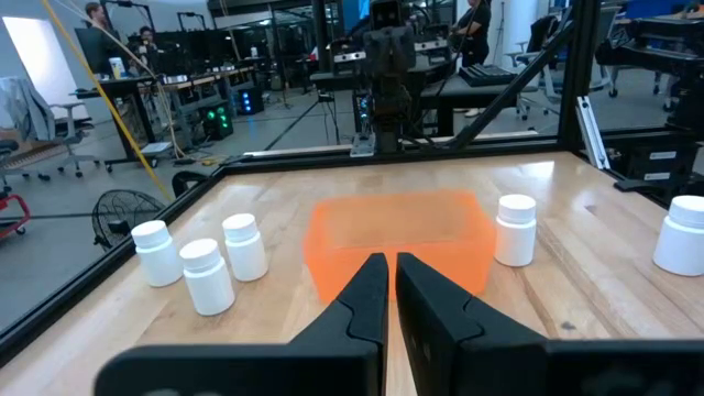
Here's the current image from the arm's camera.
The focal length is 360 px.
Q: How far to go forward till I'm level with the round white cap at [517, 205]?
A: Something like 24.9 centimetres.
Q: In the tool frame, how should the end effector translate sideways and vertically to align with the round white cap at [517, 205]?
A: Go 15.7 centimetres right and 7.4 centimetres down.
